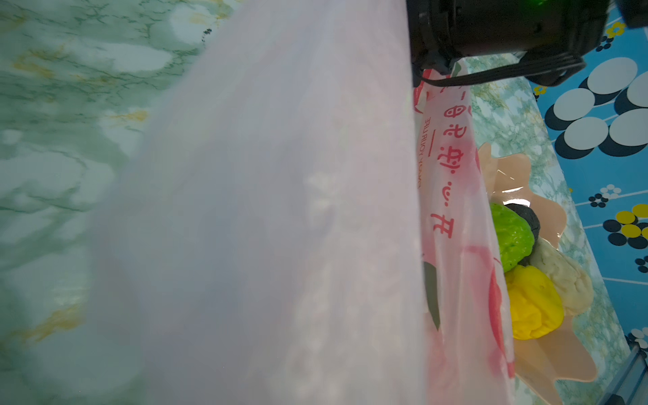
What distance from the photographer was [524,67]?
121 mm

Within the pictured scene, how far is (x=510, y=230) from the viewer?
9.35 inches

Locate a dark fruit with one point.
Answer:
(525, 215)

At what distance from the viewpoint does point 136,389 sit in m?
0.125

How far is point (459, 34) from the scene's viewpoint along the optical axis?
136 millimetres

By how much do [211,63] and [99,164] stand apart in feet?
0.354

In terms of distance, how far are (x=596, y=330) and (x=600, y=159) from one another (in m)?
0.377

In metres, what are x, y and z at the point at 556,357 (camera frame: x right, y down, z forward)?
(0.246, 0.179, 0.255)

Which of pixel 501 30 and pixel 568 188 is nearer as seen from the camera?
pixel 501 30

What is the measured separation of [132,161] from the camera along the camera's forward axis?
152 mm

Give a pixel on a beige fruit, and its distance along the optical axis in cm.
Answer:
[564,277], 26.4 cm

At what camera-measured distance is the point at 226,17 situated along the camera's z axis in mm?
217

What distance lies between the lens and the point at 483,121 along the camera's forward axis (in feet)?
1.453

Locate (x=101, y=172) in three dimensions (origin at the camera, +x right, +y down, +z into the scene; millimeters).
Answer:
(-149, -10, 143)

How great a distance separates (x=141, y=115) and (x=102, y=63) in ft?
0.134

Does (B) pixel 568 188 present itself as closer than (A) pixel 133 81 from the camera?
No

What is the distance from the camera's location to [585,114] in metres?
0.580

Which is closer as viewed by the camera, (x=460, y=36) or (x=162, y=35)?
(x=460, y=36)

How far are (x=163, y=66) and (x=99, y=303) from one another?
0.158 meters
